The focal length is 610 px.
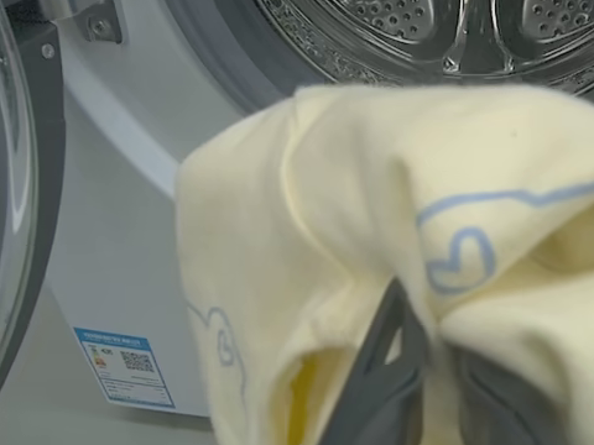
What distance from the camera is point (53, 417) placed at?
64.1 cm

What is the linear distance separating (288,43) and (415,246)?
0.990 feet

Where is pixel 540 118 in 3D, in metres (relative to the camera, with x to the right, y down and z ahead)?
(0.038, -0.016, 0.090)

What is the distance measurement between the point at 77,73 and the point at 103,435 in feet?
1.227

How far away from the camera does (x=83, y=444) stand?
0.616 m

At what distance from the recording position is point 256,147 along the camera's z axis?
0.137m

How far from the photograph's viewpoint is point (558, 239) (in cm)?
8.9

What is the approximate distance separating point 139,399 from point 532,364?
0.559 m

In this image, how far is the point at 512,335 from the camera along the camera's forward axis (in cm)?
8.1

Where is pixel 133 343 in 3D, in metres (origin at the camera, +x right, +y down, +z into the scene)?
(-0.128, 0.097, 0.536)

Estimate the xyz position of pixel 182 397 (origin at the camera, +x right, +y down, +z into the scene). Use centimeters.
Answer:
(-9.6, 15.3, 57.4)

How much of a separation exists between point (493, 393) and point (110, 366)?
530 mm

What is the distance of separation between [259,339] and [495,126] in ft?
0.230

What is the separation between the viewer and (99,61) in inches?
14.81

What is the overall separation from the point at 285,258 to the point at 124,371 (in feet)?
1.568

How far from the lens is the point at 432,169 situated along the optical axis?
0.092 m

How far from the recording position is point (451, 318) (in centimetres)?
8.8

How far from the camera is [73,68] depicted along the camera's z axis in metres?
0.377
